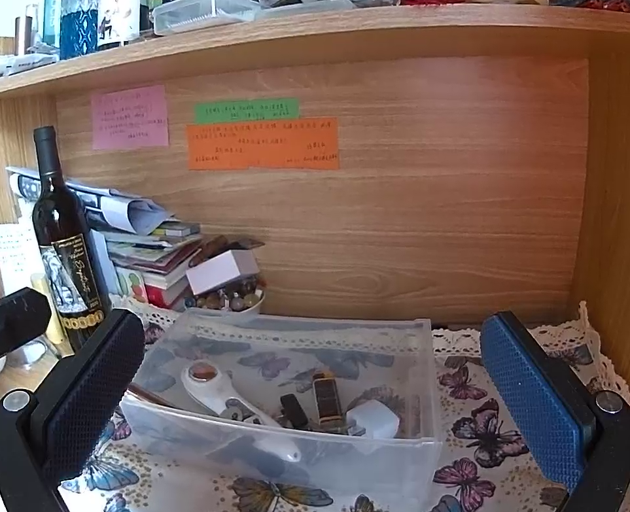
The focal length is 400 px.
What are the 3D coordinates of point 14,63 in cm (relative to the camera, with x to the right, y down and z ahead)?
(-33.1, -19.7, 31.1)

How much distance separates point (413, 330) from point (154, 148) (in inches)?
16.46

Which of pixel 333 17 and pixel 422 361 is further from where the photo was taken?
pixel 422 361

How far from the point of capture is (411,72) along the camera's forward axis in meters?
0.417

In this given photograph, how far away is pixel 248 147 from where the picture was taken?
0.496 metres

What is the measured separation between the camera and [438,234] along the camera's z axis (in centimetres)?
48.4

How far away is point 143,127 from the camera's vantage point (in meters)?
0.517

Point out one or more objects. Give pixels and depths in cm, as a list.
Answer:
- cutter (224, 395): 35.9 cm

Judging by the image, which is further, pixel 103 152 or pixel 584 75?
pixel 103 152

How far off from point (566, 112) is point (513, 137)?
78 millimetres

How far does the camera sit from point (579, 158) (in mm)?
403

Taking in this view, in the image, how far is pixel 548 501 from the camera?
0.219 meters

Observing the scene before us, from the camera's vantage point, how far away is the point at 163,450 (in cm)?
30.6

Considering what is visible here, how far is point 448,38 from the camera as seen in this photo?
0.869ft

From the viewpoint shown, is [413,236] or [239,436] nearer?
[239,436]

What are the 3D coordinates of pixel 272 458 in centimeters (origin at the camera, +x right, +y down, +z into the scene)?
(-3.1, 15.3, 27.5)

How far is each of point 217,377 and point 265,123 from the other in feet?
0.998

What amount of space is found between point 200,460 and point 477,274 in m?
0.386
